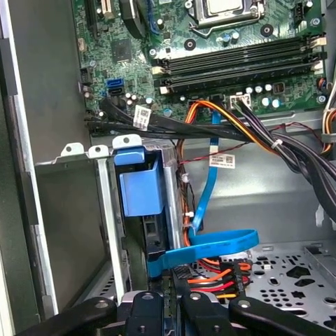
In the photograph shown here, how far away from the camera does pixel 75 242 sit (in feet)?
0.795

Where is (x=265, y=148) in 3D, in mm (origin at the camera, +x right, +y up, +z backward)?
(82, 17, -240)

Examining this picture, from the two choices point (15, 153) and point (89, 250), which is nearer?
point (15, 153)

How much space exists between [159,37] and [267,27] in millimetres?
108

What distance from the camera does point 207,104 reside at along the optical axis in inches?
10.11

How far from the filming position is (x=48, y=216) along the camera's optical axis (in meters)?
0.205

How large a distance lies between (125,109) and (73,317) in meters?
0.232

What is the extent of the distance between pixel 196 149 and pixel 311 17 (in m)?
0.167

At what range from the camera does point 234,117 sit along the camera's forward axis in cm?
24.0

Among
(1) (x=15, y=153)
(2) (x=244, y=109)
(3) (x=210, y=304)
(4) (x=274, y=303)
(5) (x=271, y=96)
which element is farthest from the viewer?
(5) (x=271, y=96)

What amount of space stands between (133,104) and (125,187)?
155 mm

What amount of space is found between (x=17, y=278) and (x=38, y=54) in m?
0.166

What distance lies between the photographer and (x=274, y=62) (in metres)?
0.274

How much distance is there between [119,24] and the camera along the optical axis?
29.4 cm

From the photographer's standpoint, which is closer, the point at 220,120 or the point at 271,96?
the point at 220,120

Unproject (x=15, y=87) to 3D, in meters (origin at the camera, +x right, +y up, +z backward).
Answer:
(-0.088, 0.046, -0.153)

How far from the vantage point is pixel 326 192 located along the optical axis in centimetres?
19.4

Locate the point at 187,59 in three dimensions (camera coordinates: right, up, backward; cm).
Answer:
(1.9, 11.0, -28.6)

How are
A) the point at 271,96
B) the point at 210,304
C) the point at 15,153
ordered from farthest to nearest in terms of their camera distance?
the point at 271,96, the point at 15,153, the point at 210,304

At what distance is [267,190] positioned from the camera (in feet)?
1.022

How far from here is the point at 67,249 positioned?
0.226 metres

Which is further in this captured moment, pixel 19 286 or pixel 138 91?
pixel 138 91

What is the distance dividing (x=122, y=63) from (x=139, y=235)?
0.661 feet
